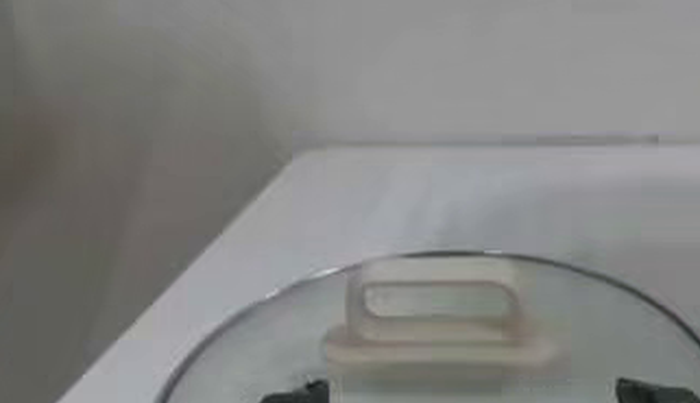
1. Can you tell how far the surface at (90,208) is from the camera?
roughly 88.6 cm
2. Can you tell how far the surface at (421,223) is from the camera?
roughly 56.1 cm
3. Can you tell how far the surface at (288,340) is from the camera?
roughly 42.3 cm
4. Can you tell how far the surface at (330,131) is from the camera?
roughly 76.9 cm
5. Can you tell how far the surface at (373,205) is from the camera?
roughly 60.6 cm
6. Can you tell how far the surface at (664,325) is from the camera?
roughly 38.0 cm
